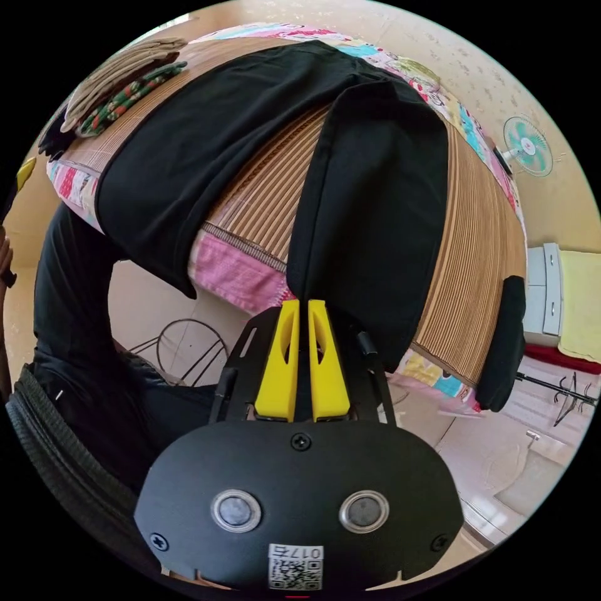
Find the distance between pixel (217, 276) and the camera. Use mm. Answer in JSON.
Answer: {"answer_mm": 183}
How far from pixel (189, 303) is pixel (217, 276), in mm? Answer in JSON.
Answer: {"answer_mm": 698}
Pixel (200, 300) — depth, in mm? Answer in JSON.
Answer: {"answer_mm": 739}
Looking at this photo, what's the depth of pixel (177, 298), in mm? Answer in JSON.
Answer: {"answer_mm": 720}
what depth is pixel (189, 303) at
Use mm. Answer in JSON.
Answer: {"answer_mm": 731}
